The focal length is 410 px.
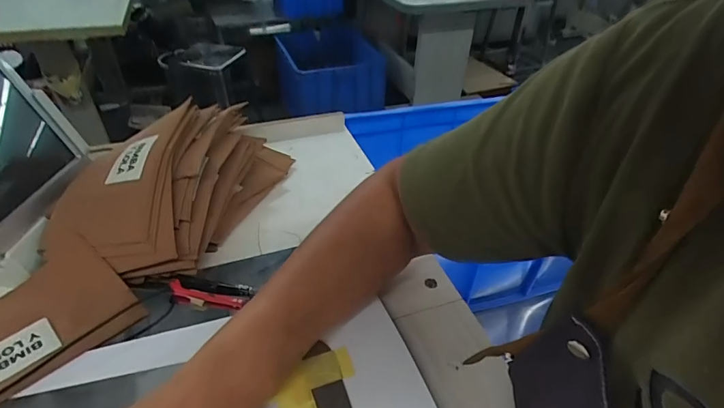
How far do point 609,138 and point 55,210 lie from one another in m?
0.478

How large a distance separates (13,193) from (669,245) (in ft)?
2.065

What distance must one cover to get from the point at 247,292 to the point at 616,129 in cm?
30.4

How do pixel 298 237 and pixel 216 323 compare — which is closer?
pixel 216 323

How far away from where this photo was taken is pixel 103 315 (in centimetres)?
34.0

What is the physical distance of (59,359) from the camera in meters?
0.314

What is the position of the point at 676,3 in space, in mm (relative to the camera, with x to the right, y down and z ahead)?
(149, -95, 196)

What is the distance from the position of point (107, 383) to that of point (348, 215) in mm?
217

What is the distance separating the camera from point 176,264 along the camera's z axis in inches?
14.73

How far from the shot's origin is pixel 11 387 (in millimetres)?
297

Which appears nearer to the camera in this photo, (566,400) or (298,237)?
(566,400)

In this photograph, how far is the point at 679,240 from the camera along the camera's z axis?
0.176 metres

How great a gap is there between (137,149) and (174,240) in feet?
0.381

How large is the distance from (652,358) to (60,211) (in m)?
0.485

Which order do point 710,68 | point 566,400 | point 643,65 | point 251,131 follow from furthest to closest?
point 251,131 → point 566,400 → point 643,65 → point 710,68

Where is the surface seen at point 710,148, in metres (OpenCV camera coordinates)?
(0.144, -0.023, 0.171)

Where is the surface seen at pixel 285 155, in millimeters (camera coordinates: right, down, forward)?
(-108, -69, 585)

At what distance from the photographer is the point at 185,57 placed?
2028 mm

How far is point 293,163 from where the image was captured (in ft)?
1.861

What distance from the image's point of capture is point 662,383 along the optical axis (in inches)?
6.96

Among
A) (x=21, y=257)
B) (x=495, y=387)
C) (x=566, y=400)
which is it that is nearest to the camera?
(x=566, y=400)

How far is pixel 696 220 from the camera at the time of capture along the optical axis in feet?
0.565

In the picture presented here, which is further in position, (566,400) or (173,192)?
(173,192)
